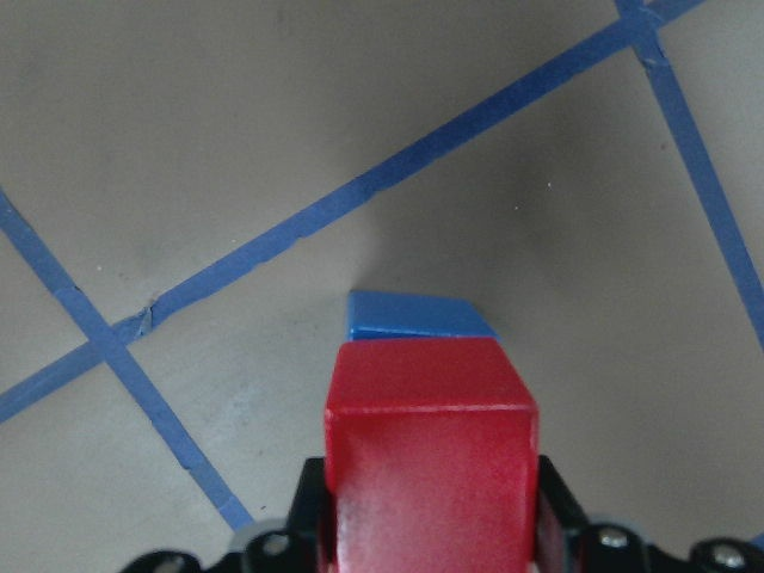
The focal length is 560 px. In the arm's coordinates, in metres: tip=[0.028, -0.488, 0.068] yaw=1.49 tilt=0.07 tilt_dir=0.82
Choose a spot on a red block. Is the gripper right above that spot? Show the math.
Red block: pixel (433, 417)
Going straight down, the gripper lands at: (425, 486)
Gap right in the picture ≈ -0.001 m
Gap up in the picture ≈ 0.031 m
Picture right, in the arm's axes = (cos(yaw), sin(yaw)) = (cos(1.49), sin(1.49)) = (0.081, 0.997)
Picture up, in the arm's axes = (-sin(yaw), cos(yaw)) = (-0.997, 0.081)
Move = gap right × picture right + gap up × picture up = -0.001 × (0.081, 0.997) + 0.031 × (-0.997, 0.081) = (-0.031, 0.002) m
Goal = tip + move = (0.028, -0.488) + (-0.031, 0.002) = (-0.003, -0.486) m
Length of the move = √((-0.031)² + 0.002²) = 0.031 m
Lined up (within 0.02 m)? 0.031 ≥ 0.02, so no
